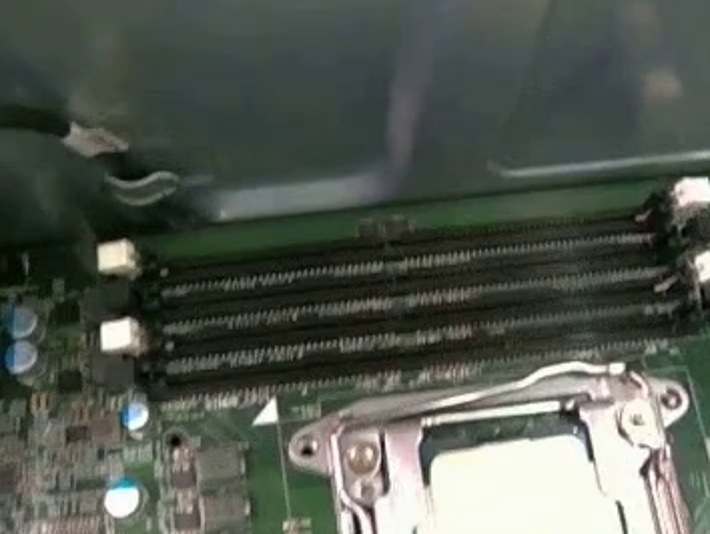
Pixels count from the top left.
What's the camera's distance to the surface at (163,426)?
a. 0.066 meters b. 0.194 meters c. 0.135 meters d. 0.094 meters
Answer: b
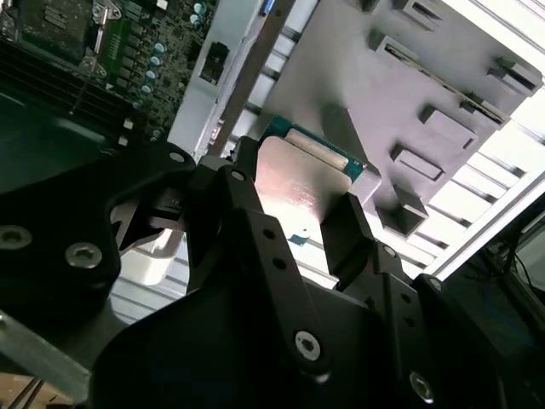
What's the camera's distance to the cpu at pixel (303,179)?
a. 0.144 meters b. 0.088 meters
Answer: a
